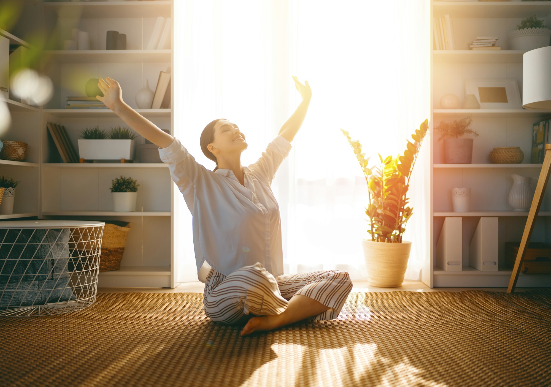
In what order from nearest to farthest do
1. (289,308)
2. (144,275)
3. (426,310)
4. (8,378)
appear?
1. (8,378)
2. (289,308)
3. (426,310)
4. (144,275)

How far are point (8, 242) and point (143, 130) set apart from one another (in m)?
1.14

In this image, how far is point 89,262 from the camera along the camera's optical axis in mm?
2535

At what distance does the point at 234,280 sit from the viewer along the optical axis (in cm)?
156

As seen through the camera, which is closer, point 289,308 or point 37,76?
point 289,308

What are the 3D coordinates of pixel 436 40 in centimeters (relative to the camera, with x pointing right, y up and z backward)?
(108, 103, -271)

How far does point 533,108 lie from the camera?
96.1 inches

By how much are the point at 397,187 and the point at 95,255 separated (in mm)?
1892

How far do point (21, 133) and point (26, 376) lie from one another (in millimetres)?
1911

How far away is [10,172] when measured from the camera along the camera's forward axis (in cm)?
262

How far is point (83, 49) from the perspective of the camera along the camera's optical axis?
2744mm

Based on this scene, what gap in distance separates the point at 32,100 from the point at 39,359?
1.86 metres

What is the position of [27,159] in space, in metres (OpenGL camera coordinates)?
(-1.62, 0.22, -2.64)

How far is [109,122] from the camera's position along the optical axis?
2.93 metres

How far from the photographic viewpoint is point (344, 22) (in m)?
2.87

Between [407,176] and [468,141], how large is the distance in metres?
0.49

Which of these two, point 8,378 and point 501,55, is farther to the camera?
point 501,55

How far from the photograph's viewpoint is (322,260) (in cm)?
285

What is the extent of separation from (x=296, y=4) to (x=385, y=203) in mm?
1518

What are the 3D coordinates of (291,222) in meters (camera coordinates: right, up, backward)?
(0.11, -0.20, -2.83)

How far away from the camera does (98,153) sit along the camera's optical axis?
8.80 ft

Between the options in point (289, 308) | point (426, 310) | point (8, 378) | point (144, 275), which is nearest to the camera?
point (8, 378)

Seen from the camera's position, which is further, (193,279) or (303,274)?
(193,279)
